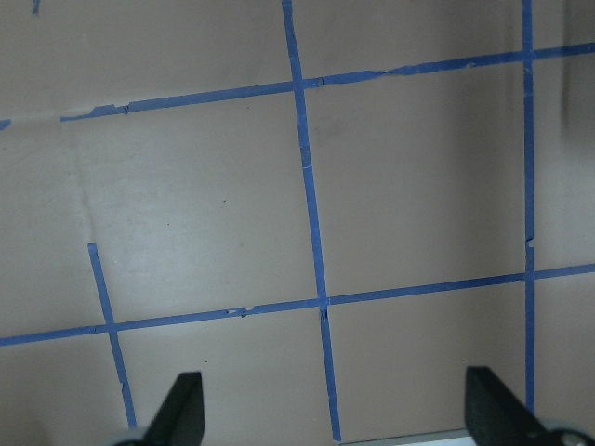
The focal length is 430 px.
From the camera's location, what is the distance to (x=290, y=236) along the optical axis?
0.480m

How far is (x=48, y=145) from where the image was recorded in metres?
0.455

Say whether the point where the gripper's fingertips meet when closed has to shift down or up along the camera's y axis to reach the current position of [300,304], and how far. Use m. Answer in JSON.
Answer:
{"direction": "down", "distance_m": 0.036}

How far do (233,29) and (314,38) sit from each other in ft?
0.267

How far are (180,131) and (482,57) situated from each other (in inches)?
12.65

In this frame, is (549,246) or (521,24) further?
(549,246)

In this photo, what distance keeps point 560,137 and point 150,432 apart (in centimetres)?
49.5

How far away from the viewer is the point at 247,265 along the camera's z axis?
1.597 feet

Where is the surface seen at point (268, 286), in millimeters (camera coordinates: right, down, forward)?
(-36, 73, 493)

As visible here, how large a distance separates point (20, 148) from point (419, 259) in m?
0.448

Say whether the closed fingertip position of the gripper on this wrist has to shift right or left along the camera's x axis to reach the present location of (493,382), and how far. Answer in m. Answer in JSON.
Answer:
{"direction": "right", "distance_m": 0.047}

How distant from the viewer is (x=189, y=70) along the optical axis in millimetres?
441

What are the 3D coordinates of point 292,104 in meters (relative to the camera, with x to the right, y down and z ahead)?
(-0.007, -0.123, 0.450)

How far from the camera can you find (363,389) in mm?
523

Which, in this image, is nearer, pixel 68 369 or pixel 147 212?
pixel 147 212

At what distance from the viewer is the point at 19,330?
1.637 ft

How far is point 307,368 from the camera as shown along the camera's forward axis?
51.6 cm

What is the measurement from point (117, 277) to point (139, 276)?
0.025m

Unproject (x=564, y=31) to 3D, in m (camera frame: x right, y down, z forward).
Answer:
(0.271, -0.196, 0.438)

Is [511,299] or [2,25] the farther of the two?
[511,299]

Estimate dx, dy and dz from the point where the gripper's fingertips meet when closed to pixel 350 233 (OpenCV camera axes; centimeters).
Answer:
(4.4, -4.6, 32.0)

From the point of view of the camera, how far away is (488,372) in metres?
0.137

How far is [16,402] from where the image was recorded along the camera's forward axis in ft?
1.705

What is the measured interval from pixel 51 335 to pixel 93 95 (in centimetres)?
28.0

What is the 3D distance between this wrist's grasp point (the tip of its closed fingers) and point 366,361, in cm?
37.7
